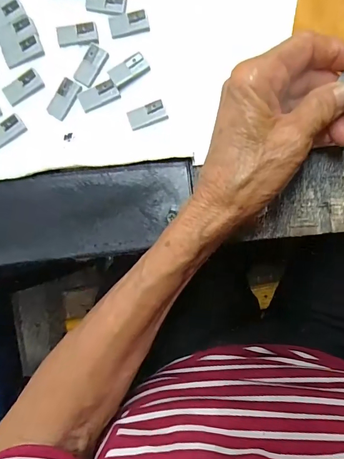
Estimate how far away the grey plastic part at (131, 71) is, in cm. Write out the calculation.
Endpoints: (111, 81), (146, 59)
True span ~ 2.8 cm
Span in pixels = sqrt((146 - 111)**2 + (81 - 59)**2) = 41 px
Focal length ~ 370 px
Distance from the camera = focal length * true span / span in pixels = 370 * 2.8 / 41 = 25.3 cm
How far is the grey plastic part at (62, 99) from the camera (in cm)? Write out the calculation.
Endpoints: (73, 81), (53, 117)
True span ~ 2.8 cm
Span in pixels = sqrt((73 - 53)**2 + (117 - 81)**2) = 41 px
Distance from the camera = focal length * true span / span in pixels = 370 * 2.8 / 41 = 25.3 cm
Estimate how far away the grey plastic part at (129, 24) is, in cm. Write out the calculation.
Endpoints: (109, 29), (148, 19)
True span ~ 2.8 cm
Span in pixels = sqrt((148 - 109)**2 + (29 - 19)**2) = 40 px
Distance from the camera = focal length * true span / span in pixels = 370 * 2.8 / 40 = 25.9 cm
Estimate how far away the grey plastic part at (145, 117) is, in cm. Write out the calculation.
Endpoints: (129, 123), (165, 108)
True span ~ 2.7 cm
Span in pixels = sqrt((165 - 129)**2 + (123 - 108)**2) = 39 px
Distance from the camera = focal length * true span / span in pixels = 370 * 2.7 / 39 = 25.6 cm
